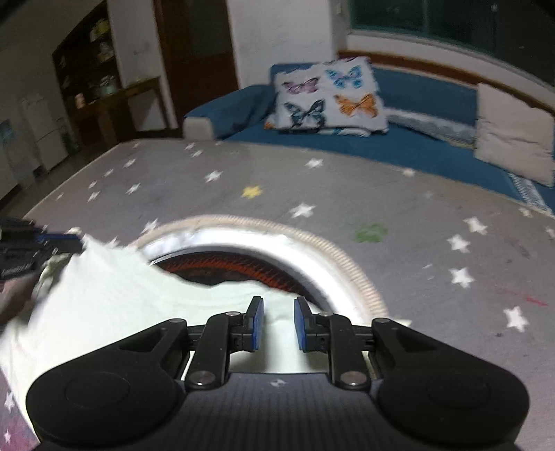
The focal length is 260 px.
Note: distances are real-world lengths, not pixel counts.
[INFO] measured distance the point at x=131, y=87 to the point at x=319, y=134: 2.0 meters
[INFO] the point at x=319, y=134 camera range: 1.3 meters
[INFO] lens-to-point at x=328, y=265 distance: 0.2 meters
[INFO] camera depth of the point at x=236, y=230: 0.3 meters
[INFO] distance from the point at x=328, y=265 to the point at x=271, y=44: 2.0 meters
[INFO] deeper of the point at x=280, y=140 and the point at x=131, y=87: the point at x=131, y=87
